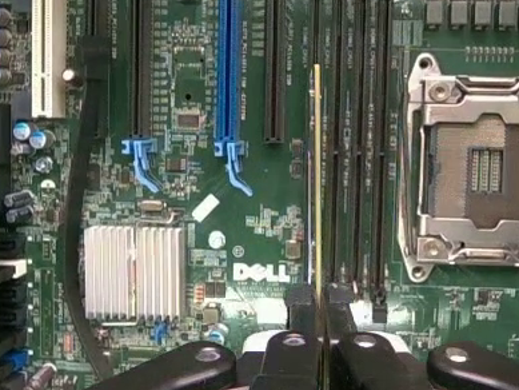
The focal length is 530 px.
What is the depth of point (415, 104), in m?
0.234
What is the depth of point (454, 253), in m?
0.234
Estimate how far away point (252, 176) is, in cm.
24.1
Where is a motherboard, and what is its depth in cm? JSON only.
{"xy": [386, 44], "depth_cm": 23.3}
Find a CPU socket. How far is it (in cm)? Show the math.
Location: (486, 140)
Endpoints: (483, 264), (489, 77)
Size in the image = √((489 − 483)² + (264 − 77)²) = 187 px
Physical size ≈ 8.3 cm
Depth = focal length × physical size / size in the image = 530 × 8.3 / 187 = 23.5 cm
